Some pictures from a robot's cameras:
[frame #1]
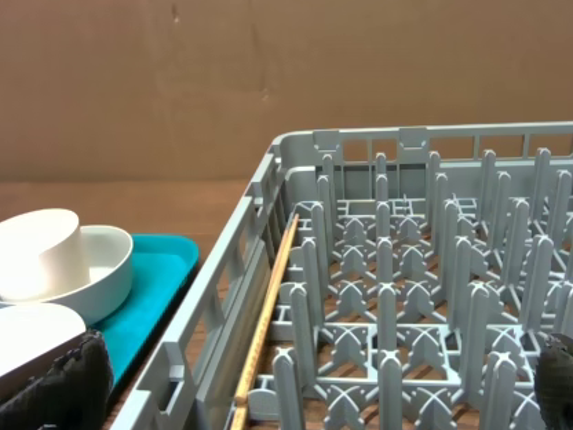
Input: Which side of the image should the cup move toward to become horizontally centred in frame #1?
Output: Right
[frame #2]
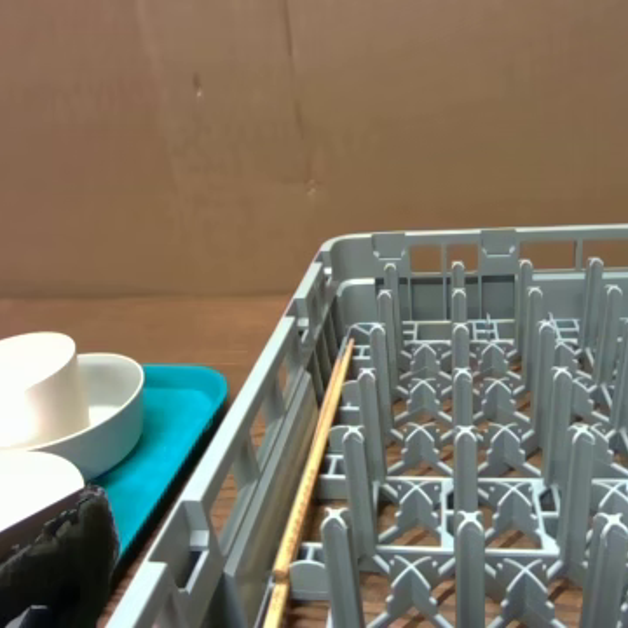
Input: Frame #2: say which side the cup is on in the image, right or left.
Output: Left
